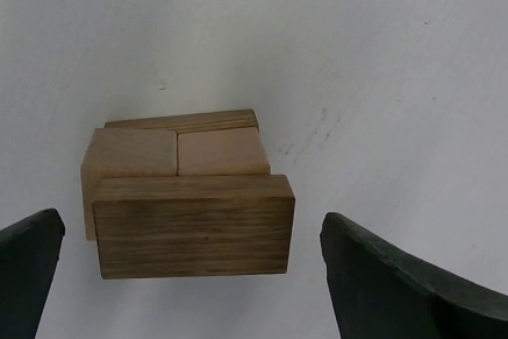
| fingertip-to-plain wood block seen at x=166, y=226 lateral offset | left: 0.6 cm |
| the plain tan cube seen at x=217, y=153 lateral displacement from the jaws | right: 0.9 cm |
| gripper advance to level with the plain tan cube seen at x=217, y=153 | 2.0 cm |
